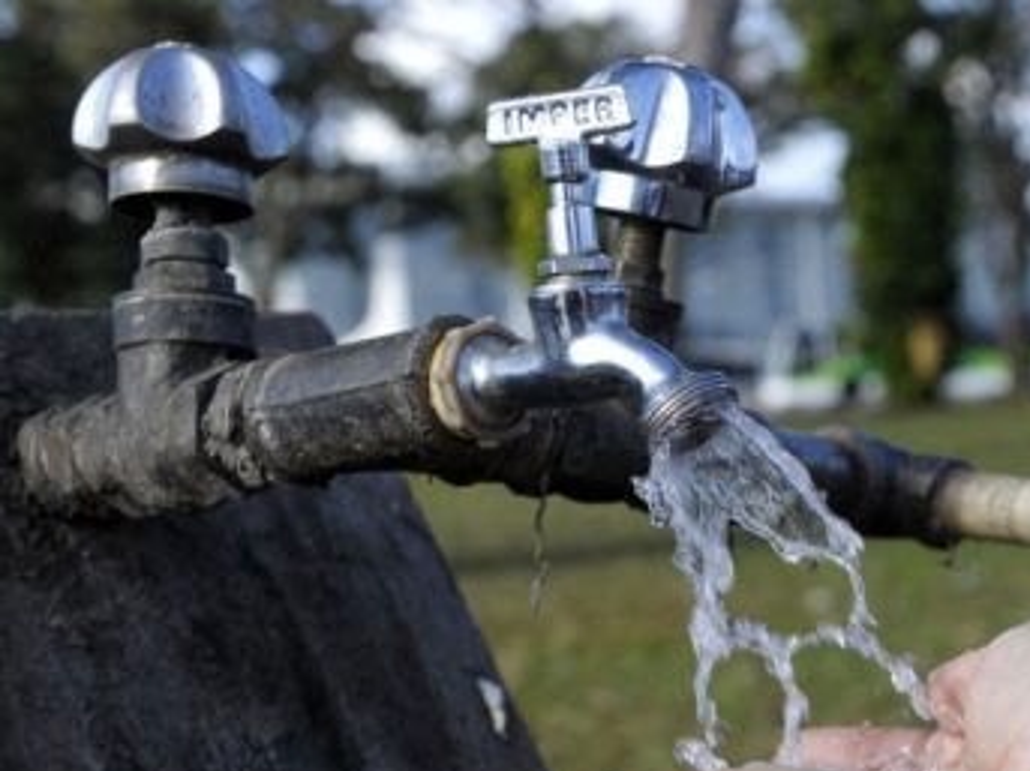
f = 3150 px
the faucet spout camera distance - 0.88m
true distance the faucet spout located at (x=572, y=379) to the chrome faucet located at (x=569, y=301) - 0.02m
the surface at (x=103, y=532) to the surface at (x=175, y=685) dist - 0.06m
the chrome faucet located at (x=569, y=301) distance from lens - 0.88m
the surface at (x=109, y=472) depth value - 1.00m
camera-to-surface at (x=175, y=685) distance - 1.04m
